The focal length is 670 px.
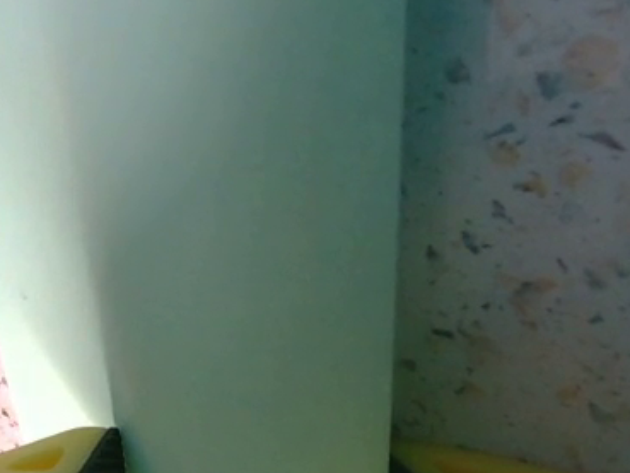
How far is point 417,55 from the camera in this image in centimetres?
6.8

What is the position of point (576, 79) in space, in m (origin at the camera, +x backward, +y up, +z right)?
(-0.063, 0.014, 0.024)

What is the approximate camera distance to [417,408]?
0.087m

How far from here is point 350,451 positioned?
3.37 inches

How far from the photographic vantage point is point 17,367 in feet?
0.406

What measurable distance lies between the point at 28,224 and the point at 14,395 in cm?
4.7

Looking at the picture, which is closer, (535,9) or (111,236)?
(535,9)

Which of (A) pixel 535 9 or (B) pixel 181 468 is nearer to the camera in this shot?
(A) pixel 535 9

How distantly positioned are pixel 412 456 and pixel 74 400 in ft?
0.198

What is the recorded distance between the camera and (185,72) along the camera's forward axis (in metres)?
0.075

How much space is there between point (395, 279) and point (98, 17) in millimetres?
47

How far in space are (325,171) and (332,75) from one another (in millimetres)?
11

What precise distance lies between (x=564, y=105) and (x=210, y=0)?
0.122 ft

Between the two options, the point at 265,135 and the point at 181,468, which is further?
the point at 181,468

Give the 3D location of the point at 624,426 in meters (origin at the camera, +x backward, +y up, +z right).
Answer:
(-0.075, -0.020, 0.032)

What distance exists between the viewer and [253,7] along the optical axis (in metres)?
0.070

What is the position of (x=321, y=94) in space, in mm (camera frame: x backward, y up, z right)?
(-73, 15, 1)

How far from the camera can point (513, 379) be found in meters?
0.079

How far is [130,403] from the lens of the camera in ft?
0.321

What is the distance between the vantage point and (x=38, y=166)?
94mm
